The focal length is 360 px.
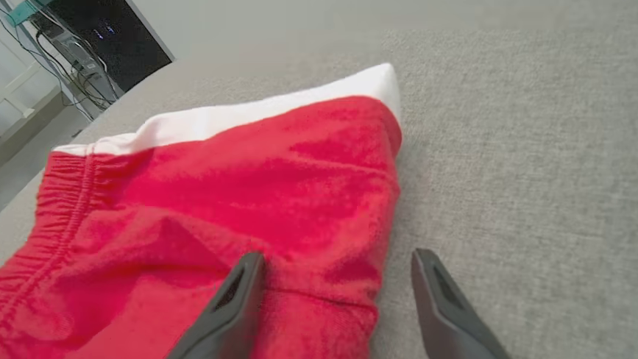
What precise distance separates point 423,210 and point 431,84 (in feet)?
0.271

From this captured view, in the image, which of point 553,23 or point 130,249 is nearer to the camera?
point 130,249

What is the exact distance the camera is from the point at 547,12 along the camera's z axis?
195 millimetres

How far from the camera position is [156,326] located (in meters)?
0.099

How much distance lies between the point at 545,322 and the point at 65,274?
0.141 metres

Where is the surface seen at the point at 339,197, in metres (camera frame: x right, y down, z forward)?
(0.006, 0.006, 0.111)

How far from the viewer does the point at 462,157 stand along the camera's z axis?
5.59 inches

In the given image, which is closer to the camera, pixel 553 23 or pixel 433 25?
pixel 553 23

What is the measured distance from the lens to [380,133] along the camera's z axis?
118mm

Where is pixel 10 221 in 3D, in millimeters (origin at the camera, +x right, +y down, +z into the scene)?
(-296, 40, 350)

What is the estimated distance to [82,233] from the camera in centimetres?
13.0

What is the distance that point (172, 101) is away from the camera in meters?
0.358

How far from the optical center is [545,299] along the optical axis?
92mm

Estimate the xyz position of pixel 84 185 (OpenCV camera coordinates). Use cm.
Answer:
(-9.5, 0.2, 15.1)

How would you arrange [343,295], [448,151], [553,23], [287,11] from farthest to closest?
[287,11], [553,23], [448,151], [343,295]

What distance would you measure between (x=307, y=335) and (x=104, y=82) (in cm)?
173.5

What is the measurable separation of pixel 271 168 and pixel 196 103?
8.94 inches

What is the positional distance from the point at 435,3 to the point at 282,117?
0.638 feet

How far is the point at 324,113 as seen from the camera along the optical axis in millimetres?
126

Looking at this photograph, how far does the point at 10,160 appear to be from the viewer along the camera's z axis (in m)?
1.830

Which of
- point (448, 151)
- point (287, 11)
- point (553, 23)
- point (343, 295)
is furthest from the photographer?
point (287, 11)

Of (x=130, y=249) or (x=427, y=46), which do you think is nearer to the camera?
(x=130, y=249)

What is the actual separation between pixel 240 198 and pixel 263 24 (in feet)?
2.346
